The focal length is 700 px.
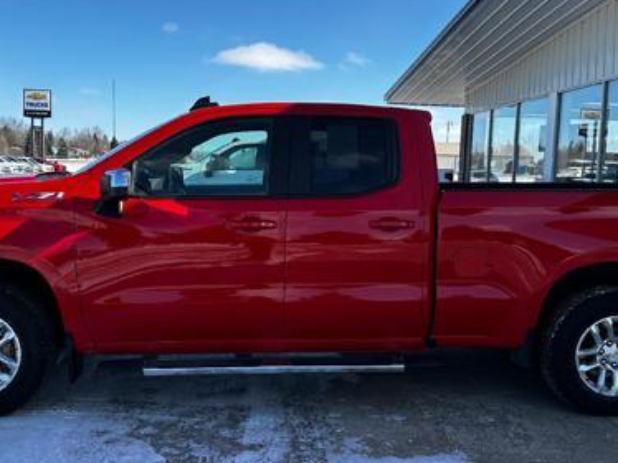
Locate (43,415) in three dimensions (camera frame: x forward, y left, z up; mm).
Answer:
(4315, 1647, -1146)

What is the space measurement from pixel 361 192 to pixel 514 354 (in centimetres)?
152

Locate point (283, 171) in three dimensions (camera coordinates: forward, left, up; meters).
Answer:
(4.24, 0.16, 0.37)

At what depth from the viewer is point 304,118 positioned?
14.3 feet

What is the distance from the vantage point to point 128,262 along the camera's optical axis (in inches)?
161

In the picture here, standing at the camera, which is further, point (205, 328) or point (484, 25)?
point (484, 25)

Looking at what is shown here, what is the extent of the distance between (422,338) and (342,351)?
1.66 ft

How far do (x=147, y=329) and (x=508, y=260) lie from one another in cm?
223

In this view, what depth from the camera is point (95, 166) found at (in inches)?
166

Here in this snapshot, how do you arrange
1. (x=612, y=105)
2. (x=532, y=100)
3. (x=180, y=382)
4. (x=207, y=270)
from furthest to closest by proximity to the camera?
1. (x=532, y=100)
2. (x=612, y=105)
3. (x=180, y=382)
4. (x=207, y=270)

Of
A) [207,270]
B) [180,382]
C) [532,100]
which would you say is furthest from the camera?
[532,100]

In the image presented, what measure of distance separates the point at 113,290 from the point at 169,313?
35 centimetres

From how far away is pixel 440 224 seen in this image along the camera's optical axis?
420cm

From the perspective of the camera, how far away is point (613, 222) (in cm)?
427

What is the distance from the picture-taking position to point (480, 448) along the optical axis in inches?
155

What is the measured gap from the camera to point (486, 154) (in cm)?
1890

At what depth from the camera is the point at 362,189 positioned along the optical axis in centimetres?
424

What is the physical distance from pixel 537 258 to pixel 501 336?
543mm

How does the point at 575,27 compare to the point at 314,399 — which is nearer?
the point at 314,399

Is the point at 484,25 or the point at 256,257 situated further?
the point at 484,25

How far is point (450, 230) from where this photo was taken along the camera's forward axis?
4.20m

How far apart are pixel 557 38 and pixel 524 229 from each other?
31.1 ft

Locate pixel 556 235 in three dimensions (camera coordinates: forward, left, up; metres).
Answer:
(4.24, -1.51, -0.03)
